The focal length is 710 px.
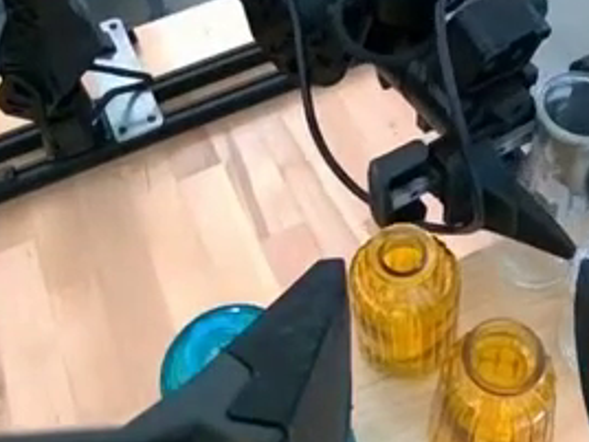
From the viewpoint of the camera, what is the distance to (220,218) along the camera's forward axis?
69.7 cm

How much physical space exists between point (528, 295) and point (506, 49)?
16.3cm

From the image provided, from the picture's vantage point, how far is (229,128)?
0.76 meters

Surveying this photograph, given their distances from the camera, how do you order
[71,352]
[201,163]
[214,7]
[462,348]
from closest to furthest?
[462,348], [71,352], [201,163], [214,7]

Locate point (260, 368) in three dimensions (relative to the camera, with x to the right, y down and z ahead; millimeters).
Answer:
(-3, 15, 75)

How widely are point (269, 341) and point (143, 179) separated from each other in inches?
26.67

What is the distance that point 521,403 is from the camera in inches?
12.03

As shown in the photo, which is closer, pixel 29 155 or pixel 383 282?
pixel 383 282

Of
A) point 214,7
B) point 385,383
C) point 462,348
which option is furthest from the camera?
point 214,7

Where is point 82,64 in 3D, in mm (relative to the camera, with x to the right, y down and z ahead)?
(-194, -146, 686)

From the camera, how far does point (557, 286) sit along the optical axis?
0.44m

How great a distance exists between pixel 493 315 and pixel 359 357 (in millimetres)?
87

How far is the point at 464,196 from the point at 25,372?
1.399 ft

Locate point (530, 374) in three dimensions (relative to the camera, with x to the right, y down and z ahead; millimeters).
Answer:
(103, 68, 304)

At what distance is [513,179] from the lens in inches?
14.78

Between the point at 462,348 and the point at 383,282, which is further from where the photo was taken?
the point at 383,282

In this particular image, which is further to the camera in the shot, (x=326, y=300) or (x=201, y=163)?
(x=201, y=163)

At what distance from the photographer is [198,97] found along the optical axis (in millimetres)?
782

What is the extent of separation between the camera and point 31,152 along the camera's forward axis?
2.565 ft

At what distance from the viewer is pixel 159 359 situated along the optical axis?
622 mm

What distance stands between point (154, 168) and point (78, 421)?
25.9cm

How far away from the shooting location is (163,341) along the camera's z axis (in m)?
0.63

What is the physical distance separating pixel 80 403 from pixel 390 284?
0.35 m
